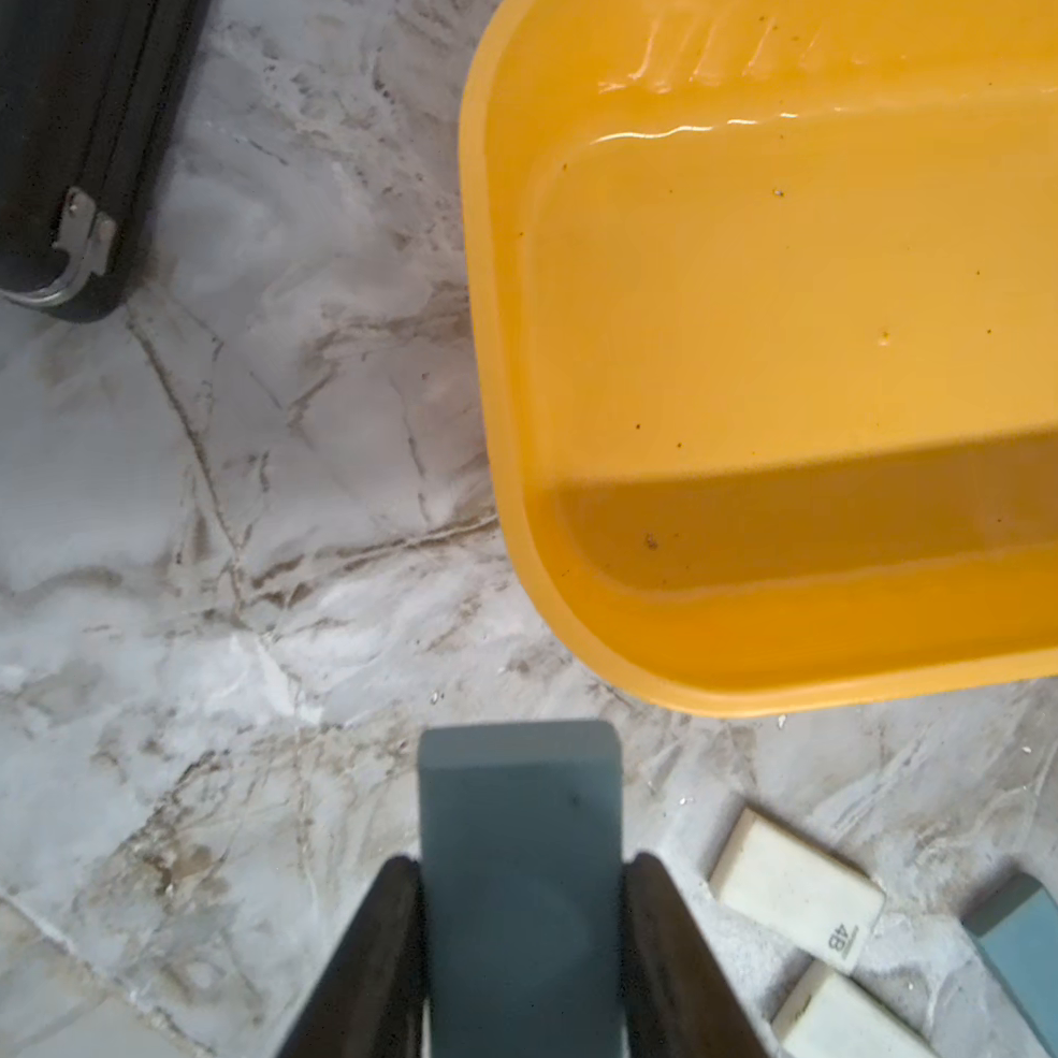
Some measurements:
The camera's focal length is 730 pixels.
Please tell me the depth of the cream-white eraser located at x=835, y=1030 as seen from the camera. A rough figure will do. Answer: 20 cm
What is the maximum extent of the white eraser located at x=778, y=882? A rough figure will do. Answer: 5 cm
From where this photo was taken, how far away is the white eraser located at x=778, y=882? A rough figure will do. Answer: 21 cm
